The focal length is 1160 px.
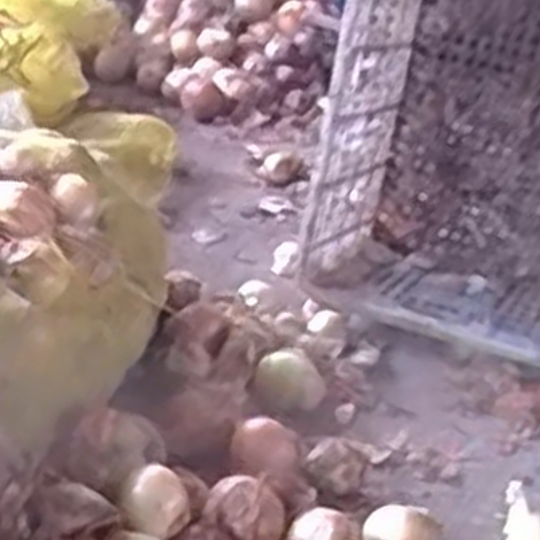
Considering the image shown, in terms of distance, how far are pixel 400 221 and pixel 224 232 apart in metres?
0.250

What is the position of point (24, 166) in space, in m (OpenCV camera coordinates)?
(-0.234, -0.098, 1.121)

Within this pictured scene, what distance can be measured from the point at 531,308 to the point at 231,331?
429 millimetres

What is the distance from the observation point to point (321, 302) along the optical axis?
142.2 cm

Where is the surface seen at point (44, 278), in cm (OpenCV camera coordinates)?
(-19.9, 0.8, 102.3)

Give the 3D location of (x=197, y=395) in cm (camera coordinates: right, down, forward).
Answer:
(-7.2, 12.5, 114.6)

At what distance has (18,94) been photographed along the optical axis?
1715 mm

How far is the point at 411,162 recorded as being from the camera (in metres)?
1.606

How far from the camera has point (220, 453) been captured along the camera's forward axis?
1.142 metres

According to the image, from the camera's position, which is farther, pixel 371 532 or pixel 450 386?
pixel 450 386

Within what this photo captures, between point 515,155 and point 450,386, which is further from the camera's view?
point 515,155

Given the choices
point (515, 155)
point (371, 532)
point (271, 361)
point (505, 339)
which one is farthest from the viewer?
point (515, 155)

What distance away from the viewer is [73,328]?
1061 millimetres

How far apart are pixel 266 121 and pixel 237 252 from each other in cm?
51.4

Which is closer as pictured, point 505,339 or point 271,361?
point 271,361

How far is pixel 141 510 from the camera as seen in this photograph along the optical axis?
94.4cm

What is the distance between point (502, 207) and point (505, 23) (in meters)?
0.240

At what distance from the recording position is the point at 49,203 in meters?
1.083

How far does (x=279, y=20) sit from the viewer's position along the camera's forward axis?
7.159ft

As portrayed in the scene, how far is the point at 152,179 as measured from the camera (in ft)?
5.692

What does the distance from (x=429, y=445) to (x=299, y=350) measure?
0.179 m

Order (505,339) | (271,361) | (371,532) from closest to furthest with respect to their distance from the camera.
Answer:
(371,532)
(271,361)
(505,339)

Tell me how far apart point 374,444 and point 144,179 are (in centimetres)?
68.8
